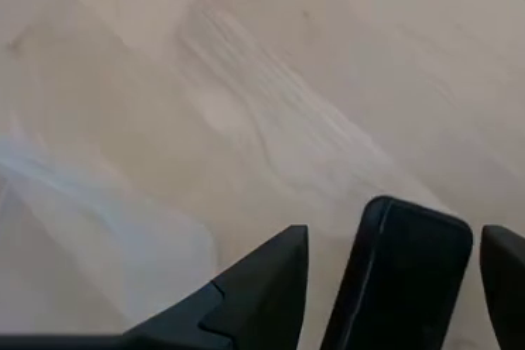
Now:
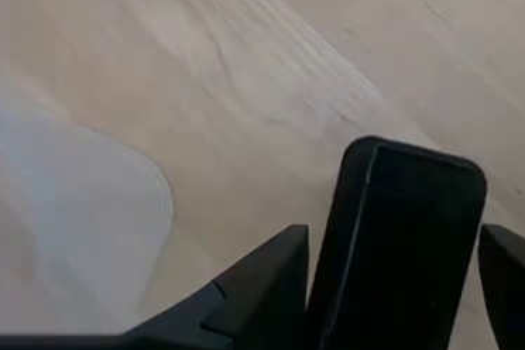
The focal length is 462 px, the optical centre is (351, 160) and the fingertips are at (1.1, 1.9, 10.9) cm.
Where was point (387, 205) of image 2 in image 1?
[395, 251]
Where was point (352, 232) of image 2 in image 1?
[365, 272]
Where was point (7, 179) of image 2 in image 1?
[79, 240]
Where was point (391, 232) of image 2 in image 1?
[403, 274]
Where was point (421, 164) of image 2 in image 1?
[422, 220]
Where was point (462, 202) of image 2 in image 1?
[453, 252]
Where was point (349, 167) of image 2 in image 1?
[366, 221]
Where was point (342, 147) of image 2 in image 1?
[361, 205]
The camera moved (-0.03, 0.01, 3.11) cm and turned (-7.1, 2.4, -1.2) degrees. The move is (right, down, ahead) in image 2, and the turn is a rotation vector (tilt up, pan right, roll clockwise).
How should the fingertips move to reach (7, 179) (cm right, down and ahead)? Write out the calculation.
Match in image 1: (79, 240)
Lens distortion: small
Corrected for the turn = (79, 240) rotated by (7.1, -2.4, 1.2) degrees = (55, 177)
Shift in x = 55 - 7 = 48 px
Pixels from centre = 55 - 351 = -296 px
Depth = (focal length × move right - pixels from centre × move ahead) / shift = (462 × (-0.03) - (-296) × 3.11) / 48 = (-13.86 - (-920.56)) / 48 = 906.7 / 48 = 18.9 cm
Right of the camera = (x - centre x) × depth / focal length = (7 - 351) × 18.9 / 462 = -14.1 cm
Down from the camera = (y - centre y) × depth / focal length = (179 - 160) × 18.9 / 462 = 0.8 cm
From the fingertips = (right, down, depth) - fingertips = (-14.1, 0.8, 18.9) - (1.1, 1.9, 10.9) = (-15.2, -1.1, 8.0) cm
Between the fingers? no
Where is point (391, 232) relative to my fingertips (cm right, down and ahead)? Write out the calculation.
Match in image 1: (403, 274)
Lens distortion: small
Corrected for the turn = (403, 274) rotated by (7.1, -2.4, 1.2) degrees = (381, 215)
Shift in y = 215 - 232 = -17 px
Pixels from centre = 215 - 160 = 55 px
Depth = (focal length × move down - pixels from centre × move ahead) / shift = (462 × 0.01 - 55 × 3.11) / (-17) = (4.62 - 171.05) / (-17) = -166.43 / (-17) = 9.8 cm
Right of the camera = (x - centre x) × depth / focal length = (391 - 351) × 9.8 / 462 = 0.8 cm
Down from the camera = (y - centre y) × depth / focal length = (232 - 160) × 9.8 / 462 = 1.5 cm
From the fingertips = (right, down, depth) - fingertips = (0.8, 1.5, 9.8) - (1.1, 1.9, 10.9) = (-0.3, -0.4, -1.1) cm
Between the fingers? yes
